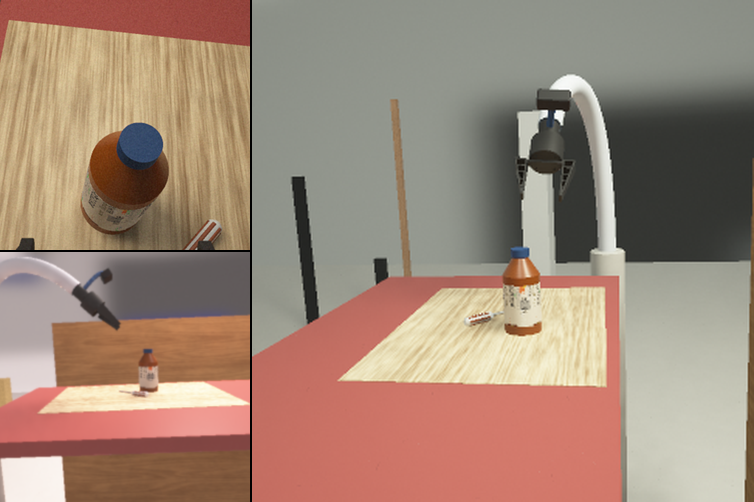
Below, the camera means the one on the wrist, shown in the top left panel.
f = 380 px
Input: the spot at column 153, row 172 vs the spot at column 148, row 31, which is further away
Return JSON.
Output: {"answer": "spot at column 148, row 31"}
Input: Which of these is closer to the viewer: the bottle at column 123, row 178 or the spot at column 187, row 101? Return JSON.
Output: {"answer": "bottle at column 123, row 178"}
Input: What is the distance between the camera and the spot at column 170, row 82, in cm? A rough figure will do. Return JSON.
Output: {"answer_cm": 46}
Input: Tell me if the spot at column 30, row 221 is beyond 57 centimetres from the camera. Return JSON.
Output: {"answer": false}
